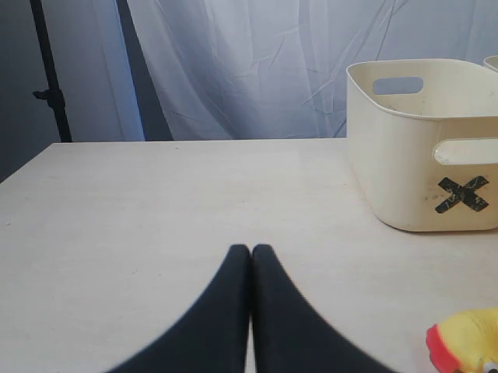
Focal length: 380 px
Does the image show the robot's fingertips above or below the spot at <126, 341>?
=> The robot's fingertips appear above the spot at <126, 341> in the image.
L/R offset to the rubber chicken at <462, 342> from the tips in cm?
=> Close to 15.3 centimeters to the right.
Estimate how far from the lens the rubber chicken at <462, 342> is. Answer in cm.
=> The depth is 27.9 centimeters.
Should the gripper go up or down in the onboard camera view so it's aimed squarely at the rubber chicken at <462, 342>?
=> Should be down.
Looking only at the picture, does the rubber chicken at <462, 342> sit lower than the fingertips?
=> Yes.
